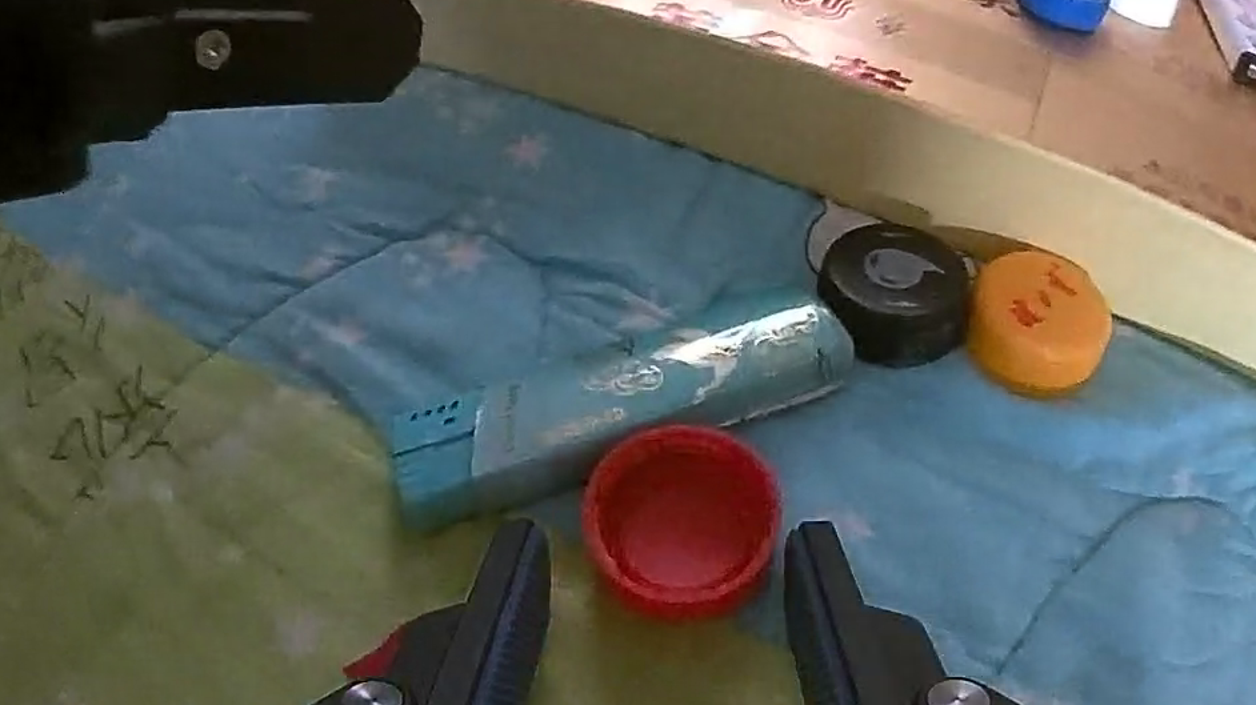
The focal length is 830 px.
Is the measured width of the red cap seen at (683, 515) above 0.07 m?
[A] No
[B] Yes
[A]
The cardboard tray seen at (823, 159) needs to end up where the red cap seen at (683, 515) is; how far left/right, up/down and forward/back should it go by the camera's axes?
[A] right 0.031 m, up 0.066 m, back 0.046 m
[B] right 0.031 m, down 0.066 m, back 0.046 m
[C] left 0.031 m, down 0.066 m, back 0.046 m
[D] left 0.031 m, up 0.066 m, back 0.046 m
[C]
